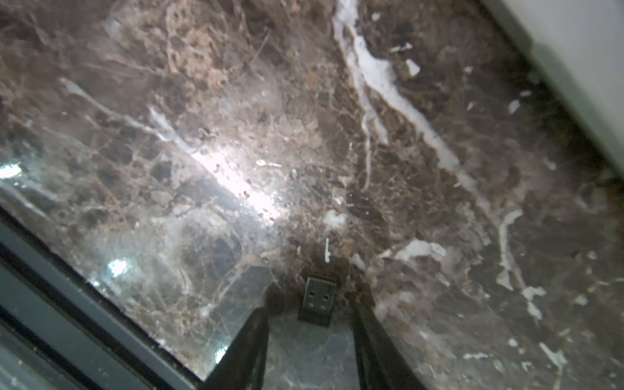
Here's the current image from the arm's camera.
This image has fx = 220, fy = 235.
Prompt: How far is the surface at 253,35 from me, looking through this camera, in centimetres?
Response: roughly 8.0 centimetres

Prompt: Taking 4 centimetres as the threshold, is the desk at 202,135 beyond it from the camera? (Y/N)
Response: Y

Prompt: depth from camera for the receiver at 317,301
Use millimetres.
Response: roughly 94 millimetres

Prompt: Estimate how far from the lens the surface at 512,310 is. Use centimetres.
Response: roughly 9.2 centimetres

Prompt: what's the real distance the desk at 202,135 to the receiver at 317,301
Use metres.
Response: roughly 0.080 metres

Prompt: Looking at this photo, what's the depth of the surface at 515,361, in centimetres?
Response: roughly 9.6 centimetres

